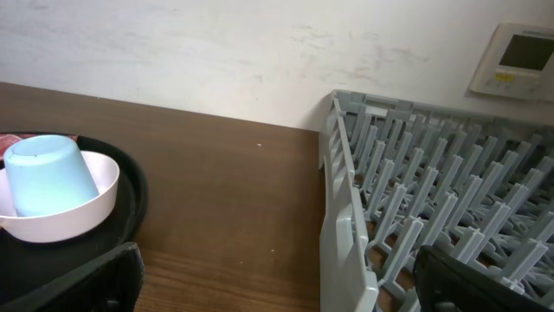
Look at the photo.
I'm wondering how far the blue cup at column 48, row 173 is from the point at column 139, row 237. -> Looks like 11.0 centimeters.
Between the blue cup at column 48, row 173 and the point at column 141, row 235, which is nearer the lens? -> The blue cup at column 48, row 173, by the look of it.
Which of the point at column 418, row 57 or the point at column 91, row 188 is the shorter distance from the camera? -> The point at column 91, row 188 is nearer.
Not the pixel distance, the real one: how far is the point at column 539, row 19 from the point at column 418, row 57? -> Approximately 19.5 centimeters.
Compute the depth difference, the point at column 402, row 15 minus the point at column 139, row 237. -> Roughly 19.0 centimeters farther from the camera.
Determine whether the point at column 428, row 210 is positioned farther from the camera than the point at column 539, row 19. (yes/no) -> No
